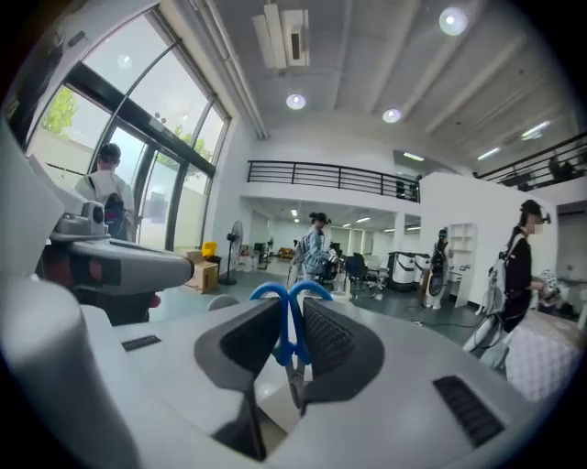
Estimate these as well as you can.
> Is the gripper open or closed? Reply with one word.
Closed
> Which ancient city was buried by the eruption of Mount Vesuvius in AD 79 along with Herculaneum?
Pompeii
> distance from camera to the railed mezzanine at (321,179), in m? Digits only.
4.33
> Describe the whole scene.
A gripper holds an item with blue loops in a large, bright indoor workspace with a high white ceiling. Several people wearing gear on their backs stand around the room, some of them with headsets. Tall windows line the left side, and a railed upper level runs along the back.
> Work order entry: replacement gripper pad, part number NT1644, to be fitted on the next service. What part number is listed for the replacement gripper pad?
Part number NT1644
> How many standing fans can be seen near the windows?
There is one standing fan.
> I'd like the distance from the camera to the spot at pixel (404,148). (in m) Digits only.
3.92
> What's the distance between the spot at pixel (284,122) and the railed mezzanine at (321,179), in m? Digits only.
2.75
